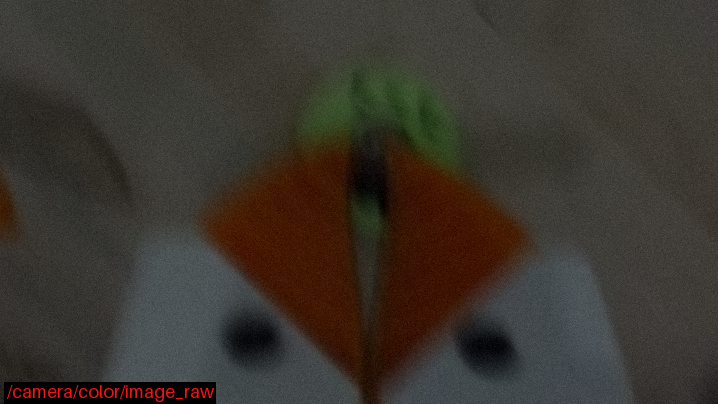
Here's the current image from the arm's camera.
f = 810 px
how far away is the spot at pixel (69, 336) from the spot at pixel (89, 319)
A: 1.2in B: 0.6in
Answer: B
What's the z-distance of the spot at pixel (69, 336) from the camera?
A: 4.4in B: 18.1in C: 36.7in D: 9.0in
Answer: B
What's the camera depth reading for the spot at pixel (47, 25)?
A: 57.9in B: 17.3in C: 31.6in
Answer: B
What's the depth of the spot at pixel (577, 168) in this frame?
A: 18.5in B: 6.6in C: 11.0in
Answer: A
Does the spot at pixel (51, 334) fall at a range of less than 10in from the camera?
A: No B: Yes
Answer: A
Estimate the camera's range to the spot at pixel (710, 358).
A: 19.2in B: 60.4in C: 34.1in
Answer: A
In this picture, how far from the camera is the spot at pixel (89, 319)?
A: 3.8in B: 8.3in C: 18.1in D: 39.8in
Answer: C
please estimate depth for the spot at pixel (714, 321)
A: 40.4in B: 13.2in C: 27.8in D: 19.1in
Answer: D
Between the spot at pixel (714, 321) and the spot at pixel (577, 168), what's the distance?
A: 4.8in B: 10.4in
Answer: A
